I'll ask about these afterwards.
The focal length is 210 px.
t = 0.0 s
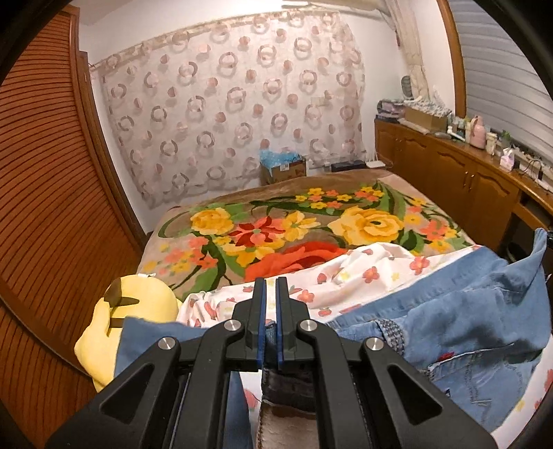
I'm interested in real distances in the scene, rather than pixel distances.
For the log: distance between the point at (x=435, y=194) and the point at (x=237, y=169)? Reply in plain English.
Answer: Best guess: 5.4 ft.
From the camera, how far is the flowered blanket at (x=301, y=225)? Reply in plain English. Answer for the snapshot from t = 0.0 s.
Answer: Its depth is about 2.8 ft.
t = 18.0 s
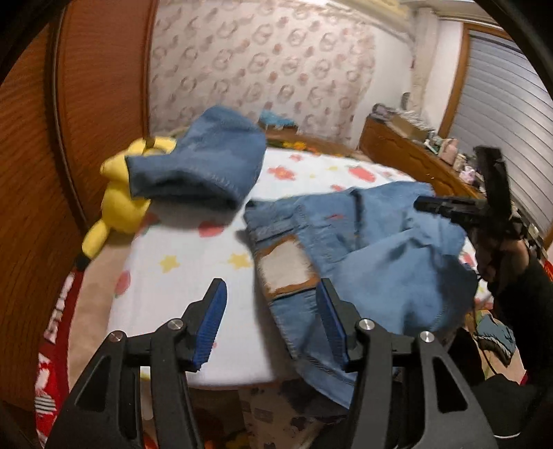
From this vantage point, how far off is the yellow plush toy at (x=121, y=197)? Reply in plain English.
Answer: The depth is 1.4 ft.
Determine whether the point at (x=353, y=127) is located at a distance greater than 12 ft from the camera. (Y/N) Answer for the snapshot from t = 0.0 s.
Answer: N.
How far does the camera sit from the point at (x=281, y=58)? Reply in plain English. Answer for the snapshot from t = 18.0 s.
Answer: Approximately 5.0 ft.
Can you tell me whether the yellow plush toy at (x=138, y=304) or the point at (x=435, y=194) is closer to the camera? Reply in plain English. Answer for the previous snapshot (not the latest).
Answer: Looks like the yellow plush toy at (x=138, y=304).
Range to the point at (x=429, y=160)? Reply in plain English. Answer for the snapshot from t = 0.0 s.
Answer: Close to 4.0 ft.
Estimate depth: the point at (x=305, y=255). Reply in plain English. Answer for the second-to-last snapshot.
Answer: That's 2.3 ft.
